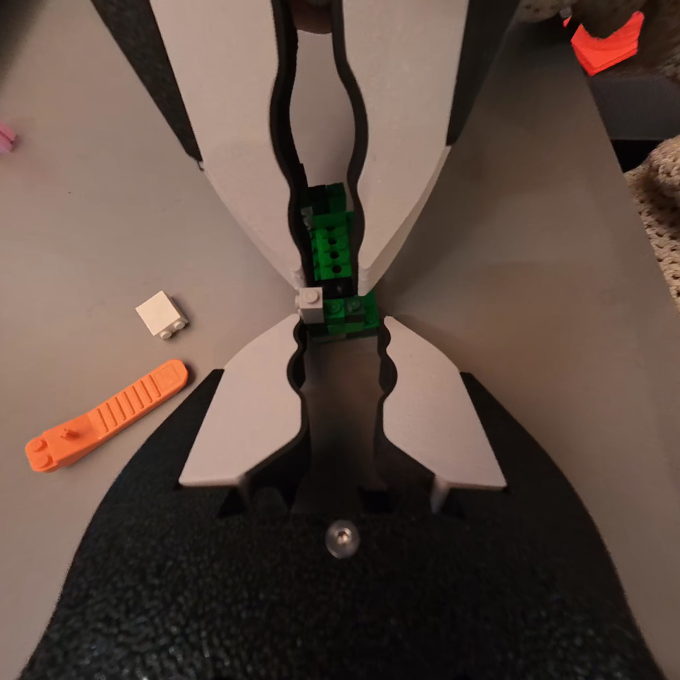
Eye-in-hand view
Input: Camera-to-small grey brick at pixel (311, 304) range? Report lengths in cm.
Output: 10.0
Input: The point at (14, 396) and the point at (443, 103): which is further from the camera?
Output: point at (14, 396)
Input: Need the camera-distance difference: the point at (544, 72) minus the point at (164, 35). Report lengths in cm.
Output: 12.8
Input: What is the depth value of the point at (479, 620)? Report lengths in cm.
Output: 4.1
Input: Say the depth of the point at (536, 491). Report lengths in cm.
Output: 6.0
Input: Guess how far the point at (318, 347) is from the lens. Report lengths in cm.
Output: 14.6
